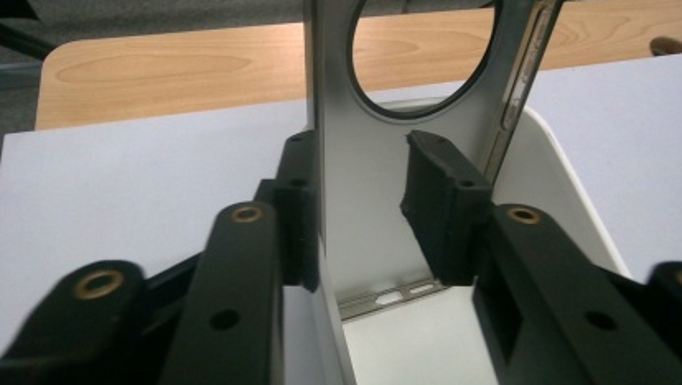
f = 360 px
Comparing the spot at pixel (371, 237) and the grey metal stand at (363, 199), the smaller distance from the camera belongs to the grey metal stand at (363, 199).
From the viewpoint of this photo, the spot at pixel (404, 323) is 18.6cm away.
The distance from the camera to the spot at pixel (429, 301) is 19.2cm.
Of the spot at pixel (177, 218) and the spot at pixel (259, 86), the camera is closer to the spot at pixel (177, 218).
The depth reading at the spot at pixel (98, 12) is 110.6cm.
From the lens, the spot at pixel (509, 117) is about 13.4cm away.
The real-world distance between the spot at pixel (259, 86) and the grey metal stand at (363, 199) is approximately 17.1cm.
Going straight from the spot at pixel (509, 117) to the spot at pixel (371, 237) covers 7.5cm.
